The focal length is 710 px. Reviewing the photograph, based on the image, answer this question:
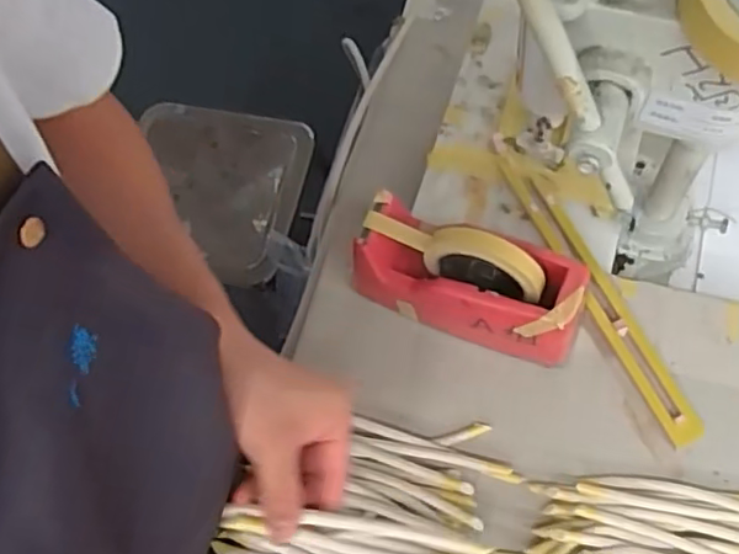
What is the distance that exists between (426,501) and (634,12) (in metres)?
0.39

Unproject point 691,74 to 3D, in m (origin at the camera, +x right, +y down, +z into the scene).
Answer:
(0.217, -0.136, 0.455)

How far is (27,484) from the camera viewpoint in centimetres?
30.7

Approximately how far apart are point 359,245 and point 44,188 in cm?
30.8

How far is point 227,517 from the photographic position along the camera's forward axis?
17.50 inches

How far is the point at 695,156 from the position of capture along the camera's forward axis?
54.2cm

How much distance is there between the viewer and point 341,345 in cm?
64.3

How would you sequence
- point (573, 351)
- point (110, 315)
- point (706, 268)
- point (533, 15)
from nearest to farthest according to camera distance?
1. point (110, 315)
2. point (533, 15)
3. point (573, 351)
4. point (706, 268)

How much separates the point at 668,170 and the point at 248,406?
398 mm

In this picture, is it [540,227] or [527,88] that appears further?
[540,227]

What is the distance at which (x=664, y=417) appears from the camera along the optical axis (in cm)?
57.4

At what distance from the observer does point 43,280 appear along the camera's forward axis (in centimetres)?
31.0

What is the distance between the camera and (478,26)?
74.2 cm

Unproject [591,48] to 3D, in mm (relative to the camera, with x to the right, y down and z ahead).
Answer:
(150, -152, 462)

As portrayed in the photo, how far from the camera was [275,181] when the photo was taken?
1.10 meters

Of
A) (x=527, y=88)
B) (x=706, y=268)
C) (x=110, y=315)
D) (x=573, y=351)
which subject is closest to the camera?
(x=110, y=315)

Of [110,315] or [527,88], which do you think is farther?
[527,88]

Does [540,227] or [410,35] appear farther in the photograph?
[410,35]

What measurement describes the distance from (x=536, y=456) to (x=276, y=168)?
2.185ft

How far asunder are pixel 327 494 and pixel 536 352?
0.23 meters

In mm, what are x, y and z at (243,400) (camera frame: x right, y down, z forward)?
(-69, 72, 425)

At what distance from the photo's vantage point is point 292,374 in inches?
17.76

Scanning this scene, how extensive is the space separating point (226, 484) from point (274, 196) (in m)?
0.70
